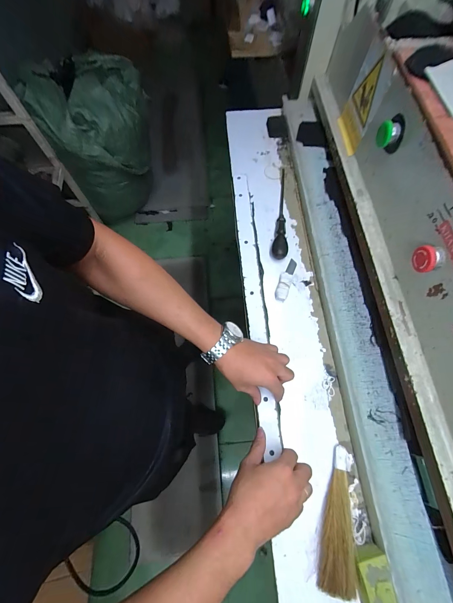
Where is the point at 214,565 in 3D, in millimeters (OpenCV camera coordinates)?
(-13, 291, 278)

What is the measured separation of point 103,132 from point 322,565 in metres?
1.554

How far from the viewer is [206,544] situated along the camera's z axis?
0.290 m

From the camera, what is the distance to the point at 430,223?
0.388 metres

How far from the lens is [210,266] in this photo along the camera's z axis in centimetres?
182.7

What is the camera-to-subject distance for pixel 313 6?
619 millimetres

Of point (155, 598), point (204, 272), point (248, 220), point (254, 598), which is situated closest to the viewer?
point (155, 598)

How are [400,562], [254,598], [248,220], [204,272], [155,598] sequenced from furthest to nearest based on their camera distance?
1. [204,272]
2. [254,598]
3. [248,220]
4. [400,562]
5. [155,598]

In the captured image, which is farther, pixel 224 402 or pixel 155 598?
pixel 224 402

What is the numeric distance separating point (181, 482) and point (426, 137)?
1566mm

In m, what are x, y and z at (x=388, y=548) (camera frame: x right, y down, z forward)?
(0.239, 0.363, 0.371)

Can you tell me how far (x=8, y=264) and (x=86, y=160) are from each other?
1335 millimetres

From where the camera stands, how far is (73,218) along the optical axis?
1.011ft

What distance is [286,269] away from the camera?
1.900 feet

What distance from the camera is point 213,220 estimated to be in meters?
1.966

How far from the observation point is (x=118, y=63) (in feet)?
3.969

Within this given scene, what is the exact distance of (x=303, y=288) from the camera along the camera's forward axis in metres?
0.563

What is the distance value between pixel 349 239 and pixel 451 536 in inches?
20.01

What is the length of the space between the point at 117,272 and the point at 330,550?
20.18 inches

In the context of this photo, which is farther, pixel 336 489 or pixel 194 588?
pixel 336 489

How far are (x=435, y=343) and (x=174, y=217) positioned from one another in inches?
73.76

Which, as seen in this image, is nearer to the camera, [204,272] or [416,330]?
[416,330]

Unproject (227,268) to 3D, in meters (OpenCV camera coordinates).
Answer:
(0.012, -0.231, 1.823)
